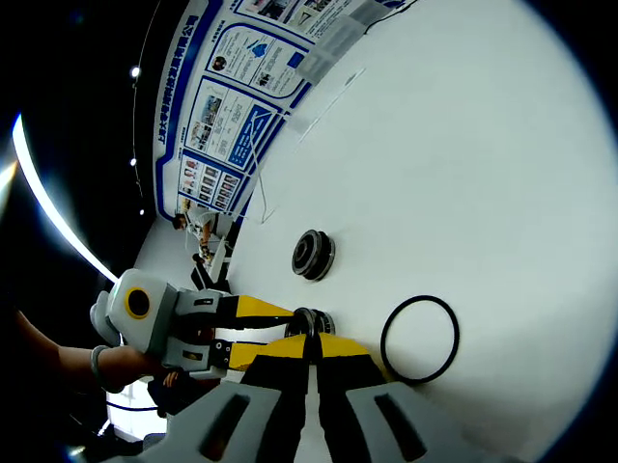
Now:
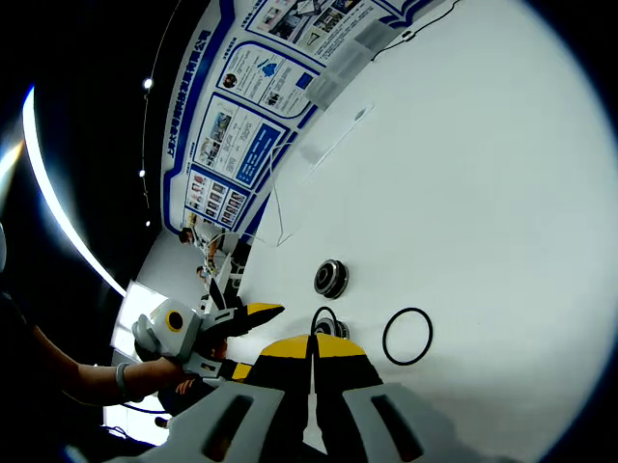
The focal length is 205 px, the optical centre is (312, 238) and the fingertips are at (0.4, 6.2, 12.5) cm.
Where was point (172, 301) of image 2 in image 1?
[136, 276]
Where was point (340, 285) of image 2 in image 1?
[323, 262]
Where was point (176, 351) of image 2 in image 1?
[144, 344]
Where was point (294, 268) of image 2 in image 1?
[275, 246]
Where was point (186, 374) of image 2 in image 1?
[167, 369]
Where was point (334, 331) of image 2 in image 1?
[314, 324]
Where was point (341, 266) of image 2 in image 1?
[325, 238]
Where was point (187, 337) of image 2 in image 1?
[158, 321]
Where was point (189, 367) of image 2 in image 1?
[169, 361]
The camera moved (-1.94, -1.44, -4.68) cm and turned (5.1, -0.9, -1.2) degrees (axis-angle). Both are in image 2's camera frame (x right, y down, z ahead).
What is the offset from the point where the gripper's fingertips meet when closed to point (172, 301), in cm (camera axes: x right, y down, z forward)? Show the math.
In image 1: (136, 276)
Lens distortion: too large to triangulate
Depth ≈ 20.9 cm
Right of the camera ≈ -18.1 cm
Down from the camera ≈ 8.1 cm
Offset = (right, down, depth) - fingertips = (-18.1, 8.1, 20.9) - (0.4, 6.2, 12.5) = (-18.5, 1.9, 8.4) cm
Would the fingertips close on that exact spot? no
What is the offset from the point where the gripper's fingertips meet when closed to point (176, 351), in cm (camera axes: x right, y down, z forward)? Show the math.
In image 1: (144, 344)
Lens distortion: too large to triangulate
Depth ≈ 17.3 cm
Right of the camera ≈ -16.0 cm
Down from the camera ≈ 13.3 cm
Offset = (right, down, depth) - fingertips = (-16.0, 13.3, 17.3) - (0.4, 6.2, 12.5) = (-16.4, 7.1, 4.8) cm
Would the fingertips close on that exact spot? no
